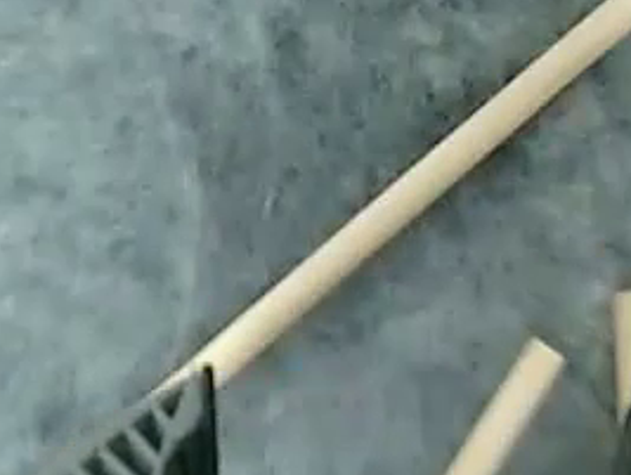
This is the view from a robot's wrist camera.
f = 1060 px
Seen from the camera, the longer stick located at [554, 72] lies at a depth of 15.1 cm.
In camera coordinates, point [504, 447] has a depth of 15.7 cm.
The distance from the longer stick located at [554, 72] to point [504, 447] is 5.5 cm.
